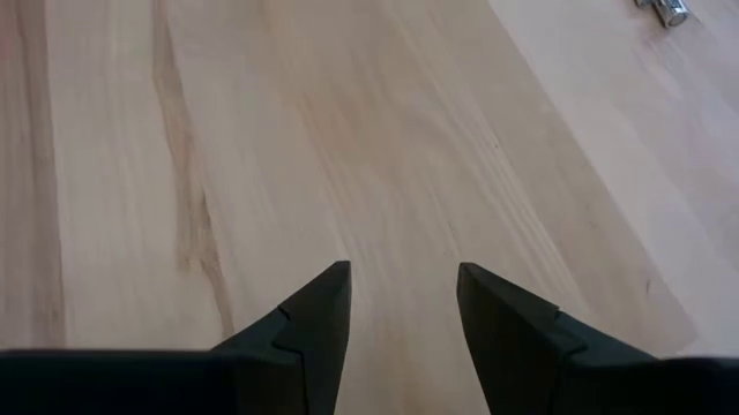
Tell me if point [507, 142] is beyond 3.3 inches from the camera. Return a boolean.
true

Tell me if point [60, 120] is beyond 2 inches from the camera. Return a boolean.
true

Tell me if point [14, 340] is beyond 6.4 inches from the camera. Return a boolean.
false

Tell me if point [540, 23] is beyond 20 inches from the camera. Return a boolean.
false

